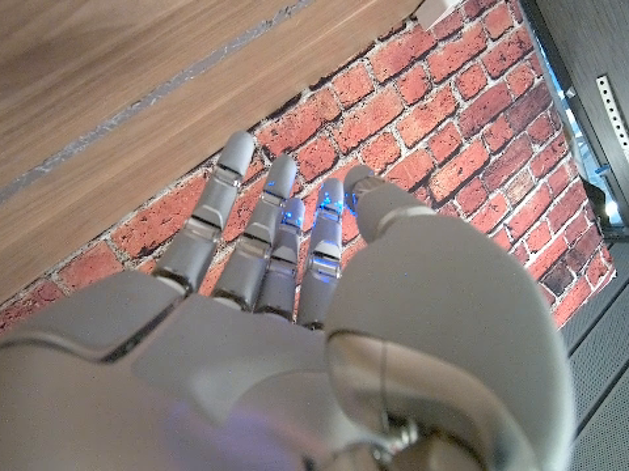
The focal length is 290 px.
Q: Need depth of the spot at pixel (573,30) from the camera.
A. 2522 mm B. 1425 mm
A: B
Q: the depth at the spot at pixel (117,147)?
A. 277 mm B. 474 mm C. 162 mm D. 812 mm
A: A
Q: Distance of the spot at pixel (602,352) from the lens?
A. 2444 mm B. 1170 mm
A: B
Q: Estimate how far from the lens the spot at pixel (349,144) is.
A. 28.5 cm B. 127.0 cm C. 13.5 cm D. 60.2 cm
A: D
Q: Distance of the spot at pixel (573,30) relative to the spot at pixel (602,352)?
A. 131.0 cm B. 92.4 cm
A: A
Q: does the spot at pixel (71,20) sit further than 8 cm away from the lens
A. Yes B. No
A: A
